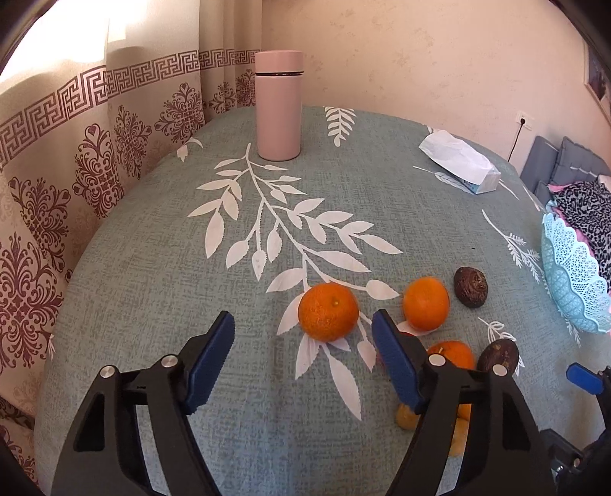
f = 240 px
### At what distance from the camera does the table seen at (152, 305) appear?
0.15m from the camera.

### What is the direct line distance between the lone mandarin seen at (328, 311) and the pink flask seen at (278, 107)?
0.26m or so.

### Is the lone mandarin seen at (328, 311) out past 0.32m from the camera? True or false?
False

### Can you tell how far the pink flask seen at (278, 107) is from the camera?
Its depth is about 0.26m.

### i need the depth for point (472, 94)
Looks like 0.79m.

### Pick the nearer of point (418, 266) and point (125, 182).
I'd say point (418, 266).

